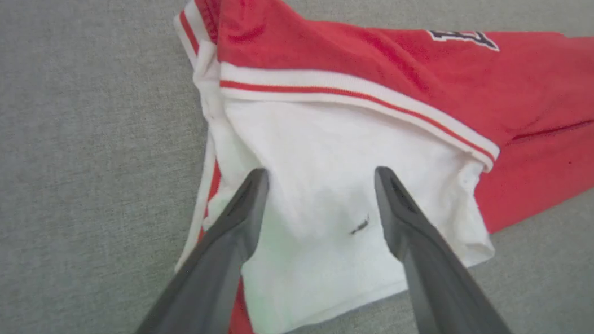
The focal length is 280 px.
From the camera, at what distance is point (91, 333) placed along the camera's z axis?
0.116 meters

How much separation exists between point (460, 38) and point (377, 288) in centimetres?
17.3

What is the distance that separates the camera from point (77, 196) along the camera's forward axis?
130mm

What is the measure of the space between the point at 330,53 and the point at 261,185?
85mm

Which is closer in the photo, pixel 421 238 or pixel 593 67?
pixel 421 238

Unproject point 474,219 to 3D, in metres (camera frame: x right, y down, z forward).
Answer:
(0.089, 0.027, 0.133)

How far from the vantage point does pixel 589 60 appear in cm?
19.9

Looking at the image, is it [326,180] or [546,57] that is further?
[546,57]

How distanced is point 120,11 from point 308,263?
18.4 cm

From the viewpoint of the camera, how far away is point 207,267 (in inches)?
2.72

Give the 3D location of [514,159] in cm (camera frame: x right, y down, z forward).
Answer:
(14.0, -0.4, 16.7)

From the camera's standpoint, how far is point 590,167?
0.585 ft

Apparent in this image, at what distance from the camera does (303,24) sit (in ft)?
0.458

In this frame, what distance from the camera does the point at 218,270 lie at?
0.230 feet

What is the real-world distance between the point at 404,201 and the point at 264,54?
0.328 feet

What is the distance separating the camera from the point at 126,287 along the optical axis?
0.401 feet

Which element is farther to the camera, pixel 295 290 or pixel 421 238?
pixel 295 290

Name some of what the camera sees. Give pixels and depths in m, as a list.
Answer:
- garment (401,65): 0.156 m
